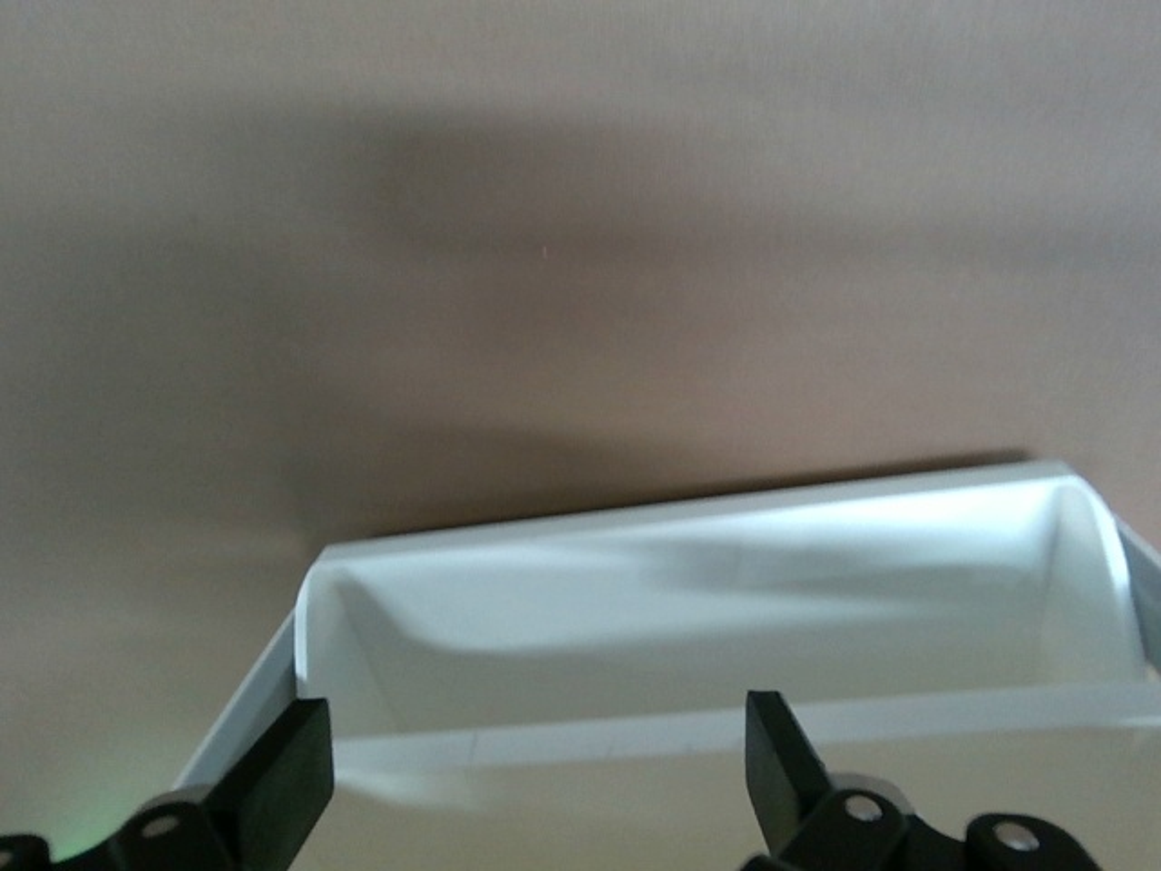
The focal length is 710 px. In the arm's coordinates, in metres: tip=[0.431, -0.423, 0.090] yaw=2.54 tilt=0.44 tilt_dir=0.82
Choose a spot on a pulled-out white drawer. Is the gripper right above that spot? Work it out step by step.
Pulled-out white drawer: pixel (726, 616)
Where the gripper would land: (574, 482)
Offset right in the image ≈ 0.053 m
Offset up in the image ≈ -0.039 m
Image right, in the arm's axes = (cos(yaw), sin(yaw)) = (cos(2.54), sin(2.54)) = (-0.824, 0.566)
Image up, in the arm's axes = (-sin(yaw), cos(yaw)) = (-0.566, -0.824)
Move = offset right × image right + offset up × image up = 0.053 × (-0.824, 0.566) + (-0.039) × (-0.566, -0.824) = (-0.022, 0.062) m
Goal = tip + move = (0.431, -0.423) + (-0.022, 0.062) = (0.409, -0.361) m
Distance to move = √((-0.022)² + 0.062²) = 0.066 m
Lined up (within 0.02 m)? 0.066 ≥ 0.02, so no
